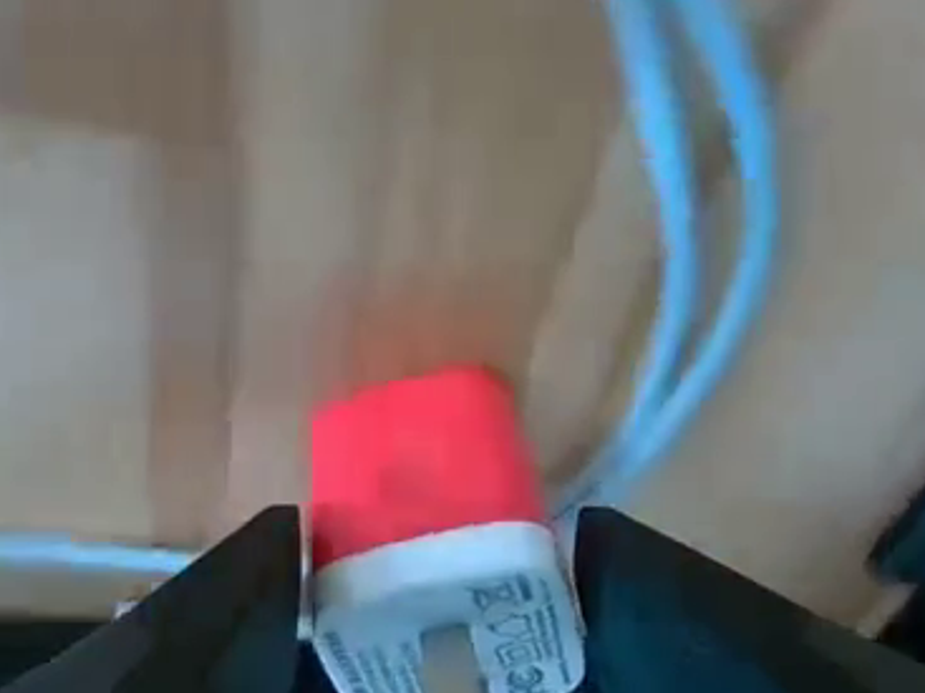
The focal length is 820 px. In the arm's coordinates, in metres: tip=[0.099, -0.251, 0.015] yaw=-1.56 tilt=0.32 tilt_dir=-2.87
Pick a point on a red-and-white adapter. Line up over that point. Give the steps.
Red-and-white adapter: pixel (414, 482)
Where the gripper would land: (433, 539)
Offset right in the picture ≈ -0.003 m
Offset up in the picture ≈ 0.010 m
Picture right, in the arm's axes = (cos(yaw), sin(yaw)) = (cos(-1.56), sin(-1.56)) = (0.011, -1.000)
Picture up, in the arm's axes = (-sin(yaw), cos(yaw)) = (1.000, 0.011)
Move = offset right × picture right + offset up × picture up = -0.003 × (0.011, -1.000) + 0.010 × (1.000, 0.011) = (0.010, 0.003) m
Goal = tip + move = (0.099, -0.251) + (0.010, 0.003) = (0.109, -0.248) m
Length of the move = √(0.010² + 0.003²) = 0.010 m
Lined up to begin with (within 0.02 m)? 0.010 < 0.02, so yes
